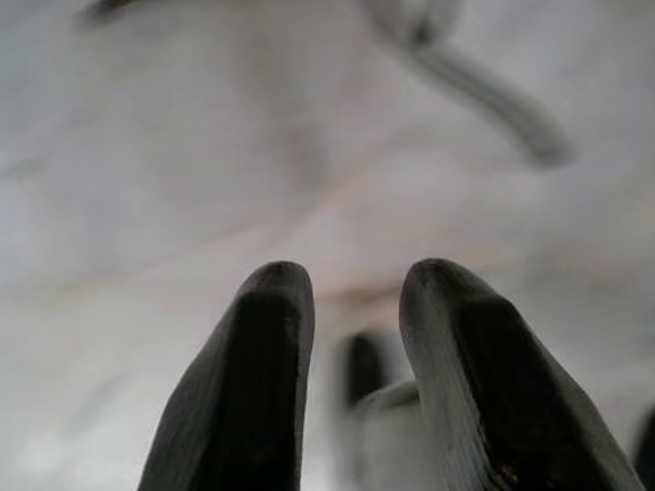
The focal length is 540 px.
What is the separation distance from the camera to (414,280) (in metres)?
0.10

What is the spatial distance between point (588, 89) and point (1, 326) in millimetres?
903

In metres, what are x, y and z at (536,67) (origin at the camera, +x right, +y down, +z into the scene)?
(0.309, -0.263, 0.791)

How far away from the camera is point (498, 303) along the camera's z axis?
0.08 m

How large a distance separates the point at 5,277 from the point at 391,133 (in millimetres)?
578

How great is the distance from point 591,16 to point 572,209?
0.30 m

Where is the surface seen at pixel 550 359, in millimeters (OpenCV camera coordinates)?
(29, 15, 70)

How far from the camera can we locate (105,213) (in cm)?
75.3

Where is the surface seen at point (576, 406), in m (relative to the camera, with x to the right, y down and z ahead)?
(0.030, 0.020, 0.065)

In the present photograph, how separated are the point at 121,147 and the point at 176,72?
0.14m

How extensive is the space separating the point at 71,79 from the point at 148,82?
11.8 centimetres

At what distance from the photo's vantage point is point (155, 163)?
0.76 meters

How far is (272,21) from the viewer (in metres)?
0.79

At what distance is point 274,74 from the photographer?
776 millimetres

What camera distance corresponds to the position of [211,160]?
0.76m

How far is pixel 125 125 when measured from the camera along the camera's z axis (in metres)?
0.78

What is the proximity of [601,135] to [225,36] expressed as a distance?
0.57m

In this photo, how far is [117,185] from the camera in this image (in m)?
0.76
